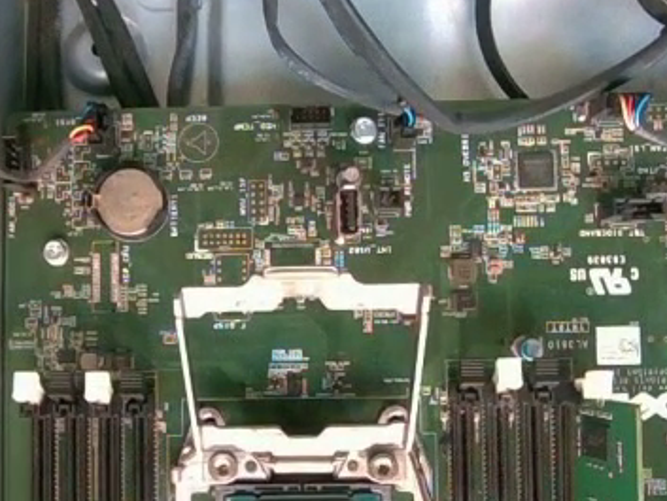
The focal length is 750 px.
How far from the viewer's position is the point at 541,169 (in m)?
0.233

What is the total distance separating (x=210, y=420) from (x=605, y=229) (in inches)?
5.13

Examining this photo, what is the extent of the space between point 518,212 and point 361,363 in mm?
66

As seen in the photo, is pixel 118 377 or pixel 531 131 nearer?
pixel 118 377

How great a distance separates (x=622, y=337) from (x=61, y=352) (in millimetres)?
168

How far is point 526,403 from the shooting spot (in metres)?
0.220

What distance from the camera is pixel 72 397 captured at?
207mm

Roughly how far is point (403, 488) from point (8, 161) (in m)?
0.151

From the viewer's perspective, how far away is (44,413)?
210 millimetres

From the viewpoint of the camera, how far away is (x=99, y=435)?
21.4cm

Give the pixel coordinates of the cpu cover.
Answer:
(301,295)

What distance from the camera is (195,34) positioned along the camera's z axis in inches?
9.78

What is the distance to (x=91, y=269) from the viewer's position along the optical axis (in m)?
0.223

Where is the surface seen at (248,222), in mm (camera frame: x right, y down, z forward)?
(-26, -8, 227)

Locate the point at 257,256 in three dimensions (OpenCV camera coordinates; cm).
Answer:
(-2.3, 0.2, 22.6)

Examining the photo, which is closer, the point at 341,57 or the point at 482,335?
the point at 482,335

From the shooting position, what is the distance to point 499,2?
0.829ft
